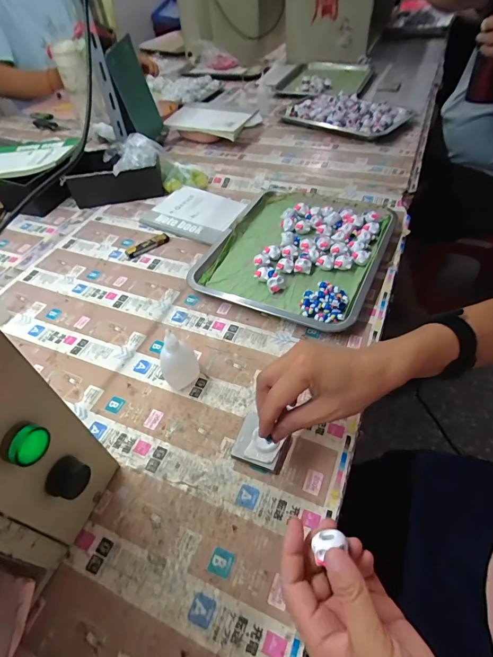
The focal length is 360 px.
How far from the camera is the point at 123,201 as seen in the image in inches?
29.11

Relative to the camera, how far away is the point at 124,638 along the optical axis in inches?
11.37

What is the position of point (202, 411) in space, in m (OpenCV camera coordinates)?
(-0.051, 0.097, 0.420)

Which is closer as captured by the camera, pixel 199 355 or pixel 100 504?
pixel 100 504

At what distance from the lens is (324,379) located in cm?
30.3

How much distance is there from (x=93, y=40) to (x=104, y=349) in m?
0.528

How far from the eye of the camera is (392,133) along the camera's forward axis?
746 millimetres

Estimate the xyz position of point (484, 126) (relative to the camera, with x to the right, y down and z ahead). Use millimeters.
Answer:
(507, -431, 764)

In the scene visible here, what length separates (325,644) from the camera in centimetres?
23.8

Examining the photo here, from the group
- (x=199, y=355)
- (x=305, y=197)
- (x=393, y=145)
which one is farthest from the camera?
(x=393, y=145)

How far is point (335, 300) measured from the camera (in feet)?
1.585

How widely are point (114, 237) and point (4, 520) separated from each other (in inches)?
20.45

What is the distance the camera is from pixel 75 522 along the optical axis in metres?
0.333

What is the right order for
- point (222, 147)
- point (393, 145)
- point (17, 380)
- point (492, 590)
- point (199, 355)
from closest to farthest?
point (17, 380), point (492, 590), point (199, 355), point (393, 145), point (222, 147)

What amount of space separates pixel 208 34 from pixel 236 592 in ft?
4.758

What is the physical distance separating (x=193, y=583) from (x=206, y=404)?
6.90 inches

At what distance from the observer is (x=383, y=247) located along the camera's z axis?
0.564 metres

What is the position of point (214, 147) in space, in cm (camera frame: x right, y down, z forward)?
(-7.0, -40.4, 79.9)

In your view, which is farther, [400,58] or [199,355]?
[400,58]

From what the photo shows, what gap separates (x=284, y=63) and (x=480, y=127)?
1.902ft

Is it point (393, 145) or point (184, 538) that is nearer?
point (184, 538)

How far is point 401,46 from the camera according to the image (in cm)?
103.3

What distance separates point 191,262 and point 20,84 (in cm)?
98.1
